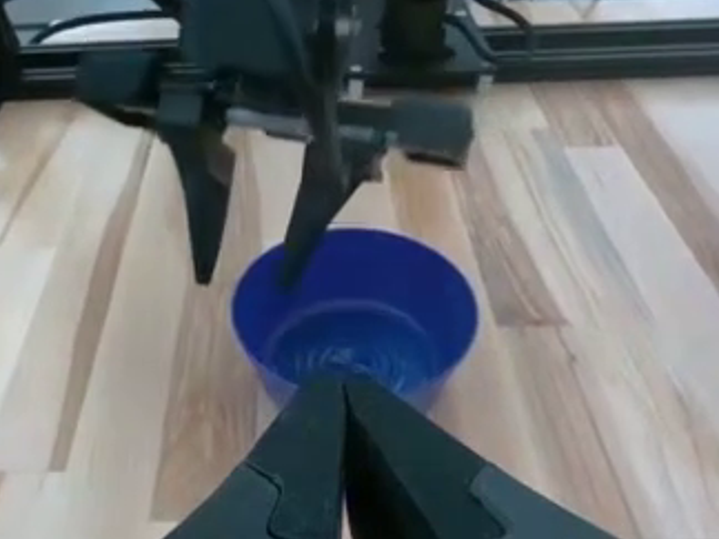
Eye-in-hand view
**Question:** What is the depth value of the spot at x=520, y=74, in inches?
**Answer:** 25.2 inches

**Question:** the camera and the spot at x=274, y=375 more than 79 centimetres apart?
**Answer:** no

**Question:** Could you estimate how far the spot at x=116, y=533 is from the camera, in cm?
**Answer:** 30.4 centimetres

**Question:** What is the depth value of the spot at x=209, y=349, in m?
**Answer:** 0.390 metres

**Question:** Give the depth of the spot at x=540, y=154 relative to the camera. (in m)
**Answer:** 0.553 metres

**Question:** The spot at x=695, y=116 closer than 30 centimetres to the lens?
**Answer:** no

